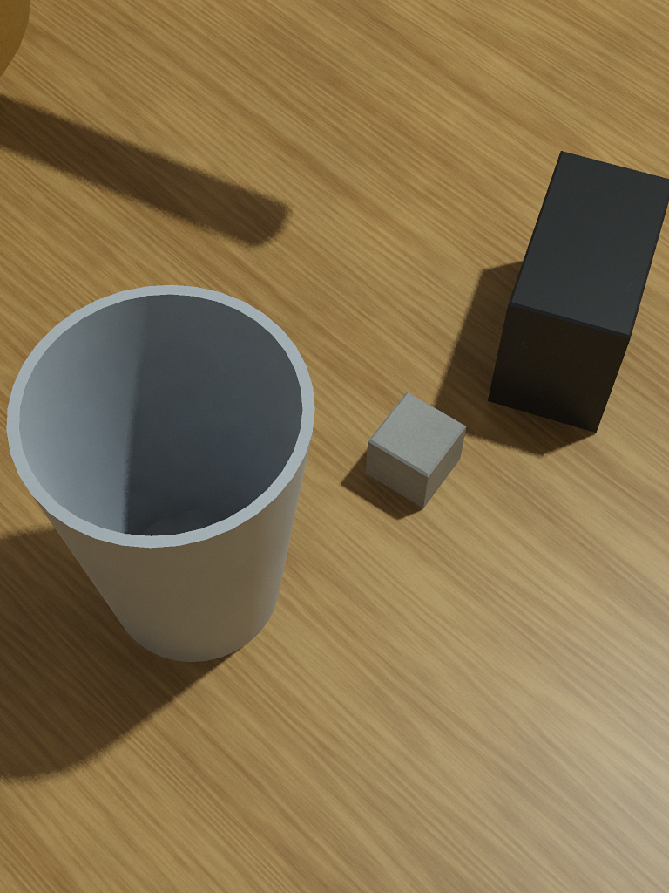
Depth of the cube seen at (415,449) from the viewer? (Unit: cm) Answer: Looks like 40.7 cm.
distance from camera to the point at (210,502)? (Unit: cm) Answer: 41.2 cm, roughly.
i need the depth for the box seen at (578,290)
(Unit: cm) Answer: That's 39.6 cm.
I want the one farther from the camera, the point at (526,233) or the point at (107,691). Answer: I'd go with the point at (526,233).
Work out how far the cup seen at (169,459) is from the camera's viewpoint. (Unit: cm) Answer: Somewhere near 39.2 cm.
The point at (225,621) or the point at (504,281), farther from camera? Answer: I'd go with the point at (504,281).
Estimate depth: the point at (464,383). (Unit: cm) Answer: About 44.6 cm.
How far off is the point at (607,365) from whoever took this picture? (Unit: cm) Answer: 40.3 cm, roughly.
